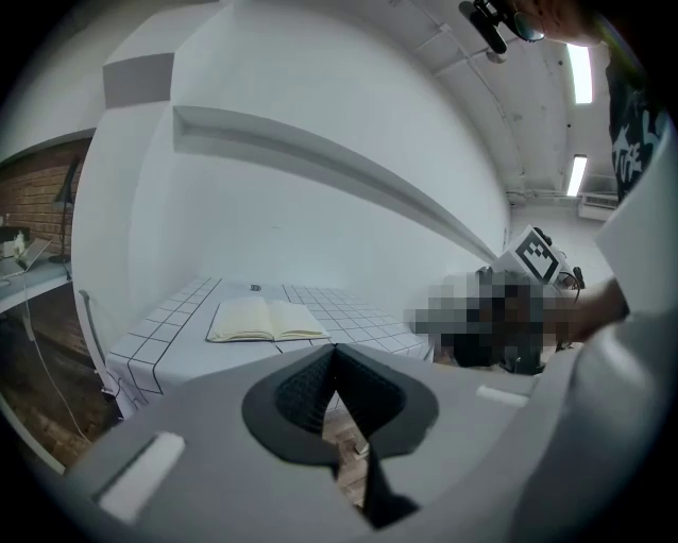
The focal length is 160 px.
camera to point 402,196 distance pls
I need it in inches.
approximately 40.9 in
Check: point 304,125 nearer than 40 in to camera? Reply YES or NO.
YES
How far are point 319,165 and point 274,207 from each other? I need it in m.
approximately 0.327 m
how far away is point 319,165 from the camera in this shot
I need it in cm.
approximately 74.0 cm
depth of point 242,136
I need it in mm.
approximately 538 mm
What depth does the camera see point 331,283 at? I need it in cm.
approximately 93.2 cm
